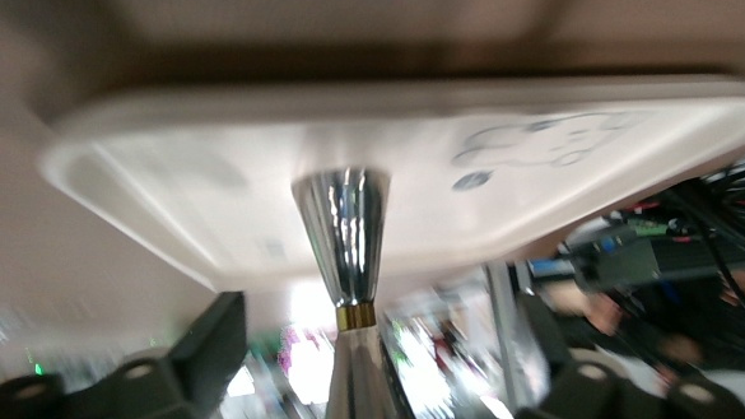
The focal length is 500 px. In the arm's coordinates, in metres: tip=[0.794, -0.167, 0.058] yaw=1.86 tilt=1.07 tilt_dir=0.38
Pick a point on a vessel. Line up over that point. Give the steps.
Vessel: pixel (341, 236)
Where the gripper would land: (356, 160)
Gap right in the picture ≈ -0.011 m
Gap up in the picture ≈ -0.019 m
Picture right, in the arm's axes = (cos(yaw), sin(yaw)) = (cos(1.86), sin(1.86)) = (-0.285, 0.958)
Picture up, in the arm's axes = (-sin(yaw), cos(yaw)) = (-0.958, -0.285)
Move = gap right × picture right + gap up × picture up = -0.011 × (-0.285, 0.958) + (-0.019) × (-0.958, -0.285) = (0.021, -0.005) m
New position = tip + move = (0.794, -0.167) + (0.021, -0.005) = (0.815, -0.172) m
Distance to move = √(0.021² + (-0.005)²) = 0.022 m
Lined up before the move (within 0.02 m)? 0.022 ≥ 0.02, so no
